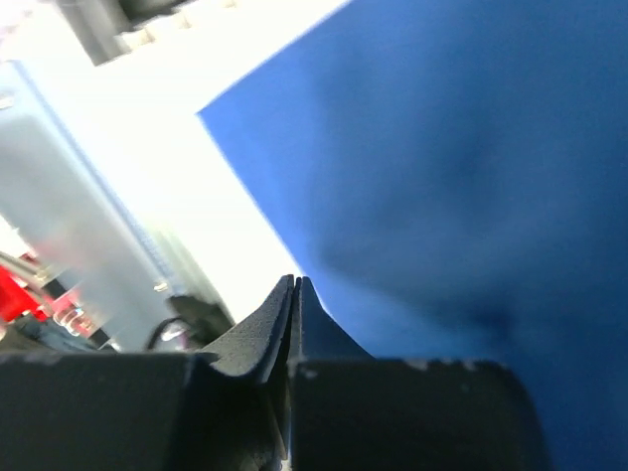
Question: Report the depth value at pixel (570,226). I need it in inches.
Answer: 3.7

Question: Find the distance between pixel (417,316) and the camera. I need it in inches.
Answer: 5.7

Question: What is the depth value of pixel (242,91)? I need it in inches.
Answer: 5.2

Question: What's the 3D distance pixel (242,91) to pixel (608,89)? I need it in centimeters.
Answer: 10.1

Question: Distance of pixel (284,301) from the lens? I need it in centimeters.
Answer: 11.3

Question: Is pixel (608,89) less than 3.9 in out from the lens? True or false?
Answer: True.

